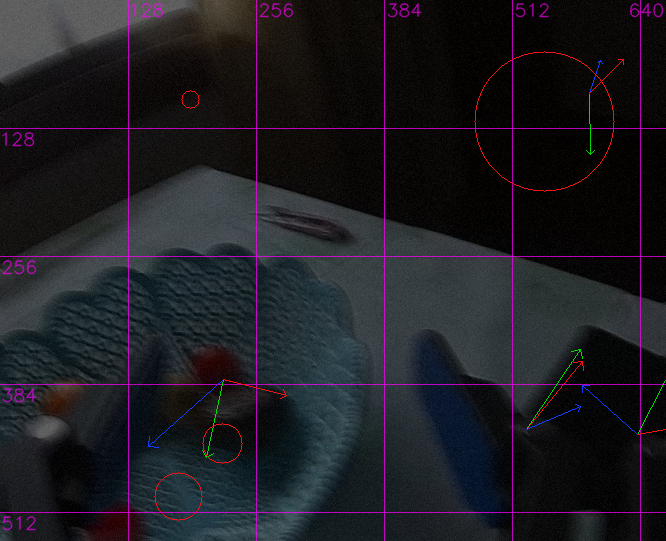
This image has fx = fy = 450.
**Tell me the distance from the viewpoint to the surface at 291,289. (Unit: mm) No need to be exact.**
Estimated at 226 mm.

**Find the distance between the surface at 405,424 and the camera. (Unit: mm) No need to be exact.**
Roughly 197 mm from the viewpoint.

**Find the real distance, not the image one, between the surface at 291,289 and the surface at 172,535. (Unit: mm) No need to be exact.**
It comes to 135 mm.

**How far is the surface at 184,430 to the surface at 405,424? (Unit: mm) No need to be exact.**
Roughly 111 mm in a straight line.

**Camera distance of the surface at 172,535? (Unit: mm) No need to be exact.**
It's 162 mm away.

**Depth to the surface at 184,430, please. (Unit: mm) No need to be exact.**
Looks like 213 mm.

